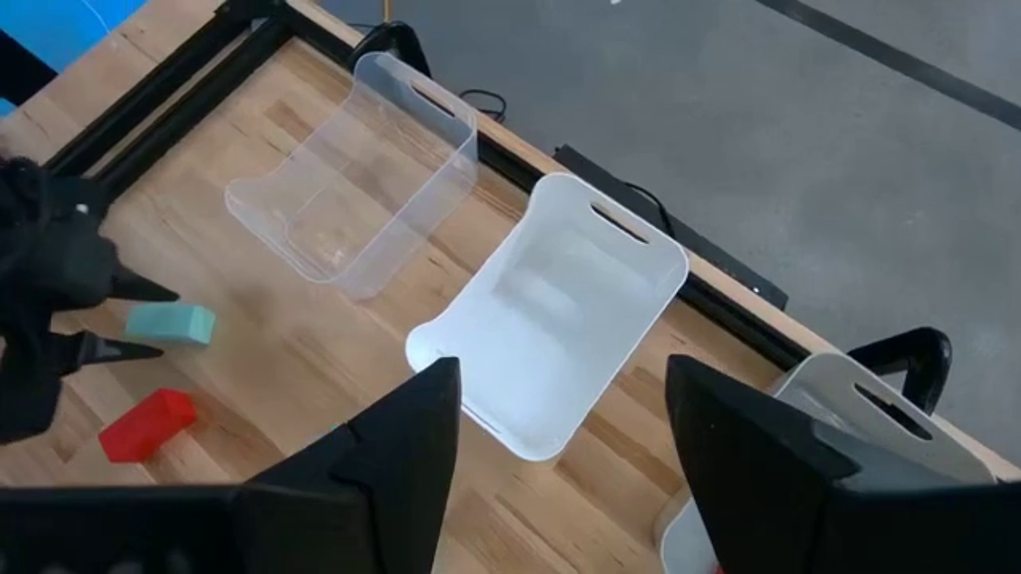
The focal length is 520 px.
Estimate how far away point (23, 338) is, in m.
0.31
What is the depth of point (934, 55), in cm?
153.2
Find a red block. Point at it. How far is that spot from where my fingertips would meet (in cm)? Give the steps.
Where the fingertips would meet: pixel (571, 377), depth ≈ 10.9 cm
Red block: pixel (161, 415), depth ≈ 42.8 cm
Forward = object depth - fingertip depth = 42.8 - 10.9 = 31.9 cm
Right of the fingertips ≈ -31.1 cm
Down from the fingertips ≈ 8.7 cm
Distance = sqrt(forward^2 + right^2 + down^2) = sqrt(31.9^2 + (-31.1)^2 + 8.7^2) = 45.4 cm
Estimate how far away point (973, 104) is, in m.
1.47
